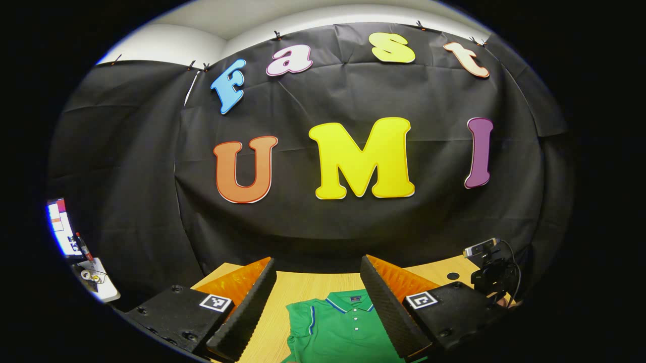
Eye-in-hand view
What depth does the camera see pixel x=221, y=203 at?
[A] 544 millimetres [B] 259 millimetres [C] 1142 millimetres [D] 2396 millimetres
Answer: [A]
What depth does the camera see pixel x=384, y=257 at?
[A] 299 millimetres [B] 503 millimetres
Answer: [B]
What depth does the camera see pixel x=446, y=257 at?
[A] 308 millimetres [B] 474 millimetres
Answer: [B]
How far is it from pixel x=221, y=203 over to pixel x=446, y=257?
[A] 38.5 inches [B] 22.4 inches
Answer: [A]
